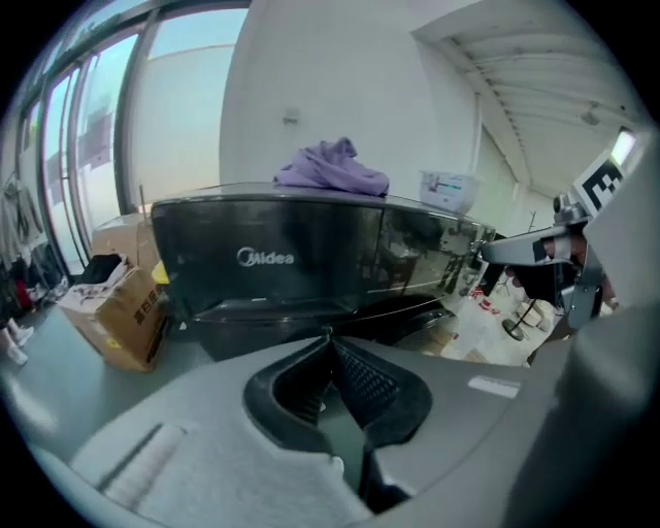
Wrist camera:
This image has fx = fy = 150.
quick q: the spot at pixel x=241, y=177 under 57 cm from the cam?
No.

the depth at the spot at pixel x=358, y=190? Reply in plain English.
Depth: 25 cm.

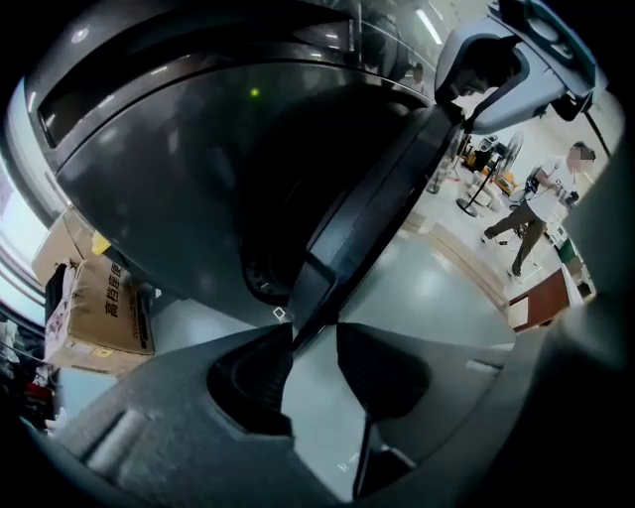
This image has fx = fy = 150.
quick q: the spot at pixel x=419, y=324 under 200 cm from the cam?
Yes.

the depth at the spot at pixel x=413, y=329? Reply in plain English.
Depth: 59 cm.

